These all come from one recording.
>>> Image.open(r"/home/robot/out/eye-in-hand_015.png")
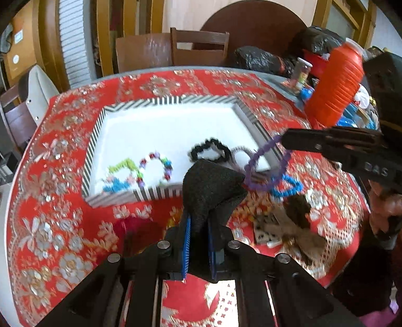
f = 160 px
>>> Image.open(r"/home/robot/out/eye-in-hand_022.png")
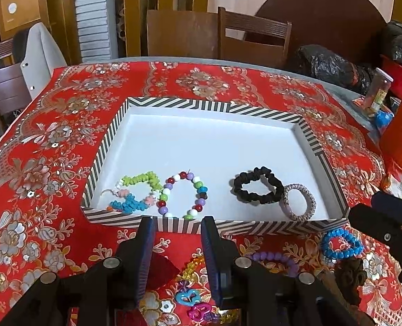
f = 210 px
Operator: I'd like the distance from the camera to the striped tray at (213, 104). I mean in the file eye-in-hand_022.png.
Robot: Estimated at 36.3 cm.
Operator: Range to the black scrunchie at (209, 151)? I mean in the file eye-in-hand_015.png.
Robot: Approximately 29.7 cm.
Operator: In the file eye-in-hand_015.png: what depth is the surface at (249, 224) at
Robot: Around 21.8 cm.
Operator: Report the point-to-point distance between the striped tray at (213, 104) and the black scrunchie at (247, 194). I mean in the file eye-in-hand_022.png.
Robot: It comes to 17.8 cm.
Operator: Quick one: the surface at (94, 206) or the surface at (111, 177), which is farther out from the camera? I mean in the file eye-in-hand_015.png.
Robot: That would be the surface at (111, 177).
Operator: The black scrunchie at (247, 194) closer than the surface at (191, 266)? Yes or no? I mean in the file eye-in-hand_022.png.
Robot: no
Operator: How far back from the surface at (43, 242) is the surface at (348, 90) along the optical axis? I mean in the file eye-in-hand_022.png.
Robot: It's 54.7 cm farther away.
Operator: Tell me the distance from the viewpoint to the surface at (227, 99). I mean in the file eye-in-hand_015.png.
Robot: About 38.3 cm from the camera.
